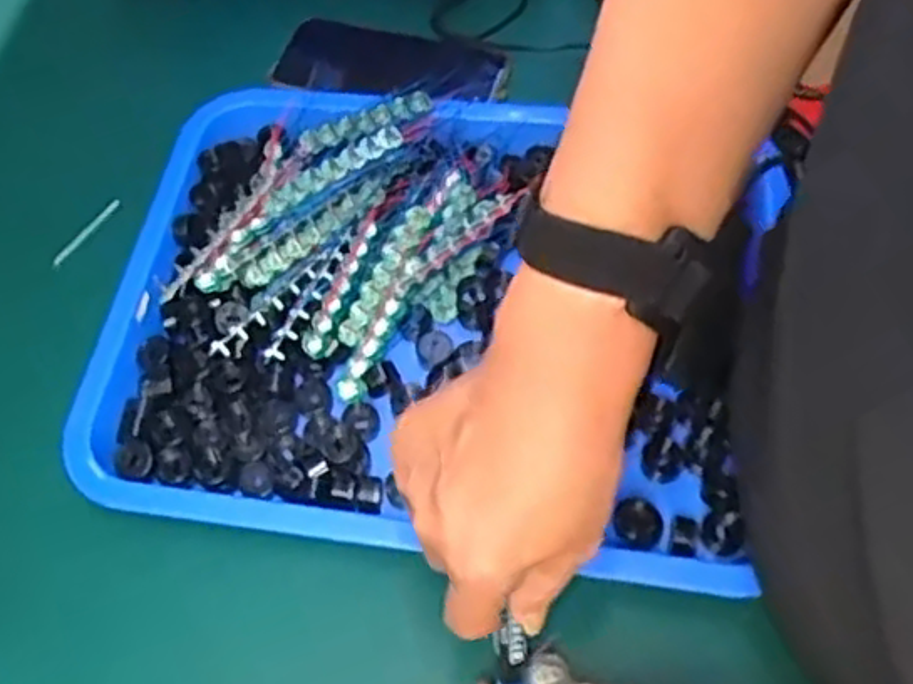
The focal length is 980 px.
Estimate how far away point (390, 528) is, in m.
0.528
